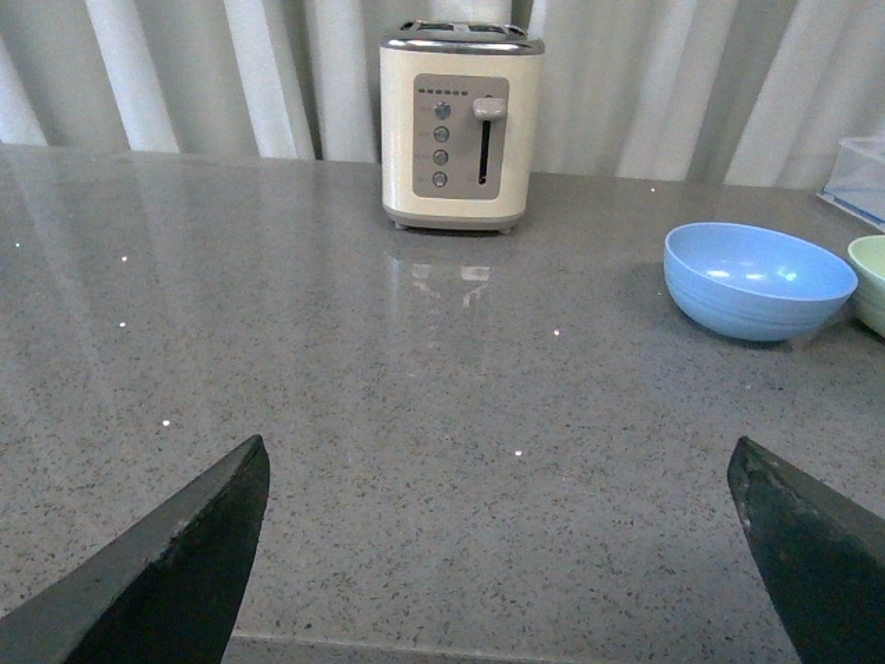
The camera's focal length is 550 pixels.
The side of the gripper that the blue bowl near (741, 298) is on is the right.
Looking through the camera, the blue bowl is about 370 millimetres away.
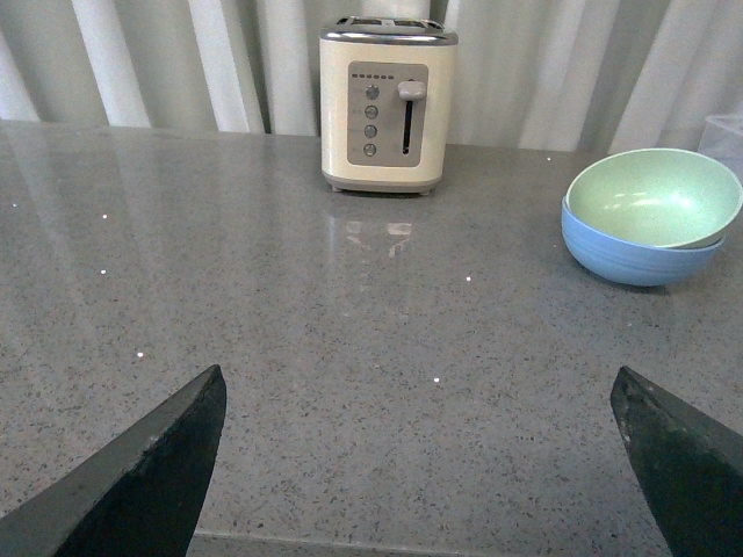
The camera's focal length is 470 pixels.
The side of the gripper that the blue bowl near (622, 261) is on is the right.
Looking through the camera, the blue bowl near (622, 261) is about 379 millimetres away.
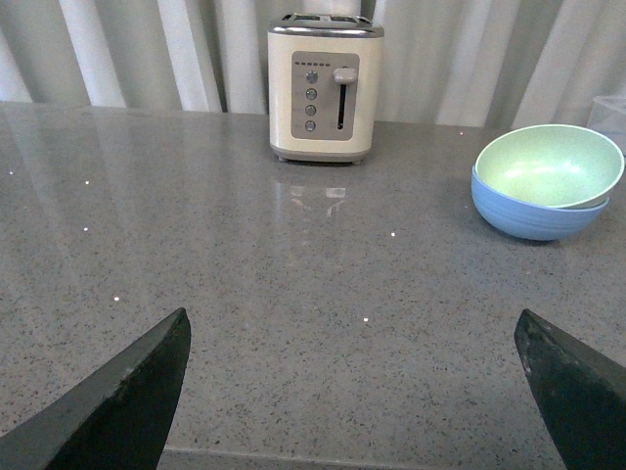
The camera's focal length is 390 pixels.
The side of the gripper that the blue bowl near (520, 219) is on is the right.
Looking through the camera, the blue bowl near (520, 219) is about 382 millimetres away.
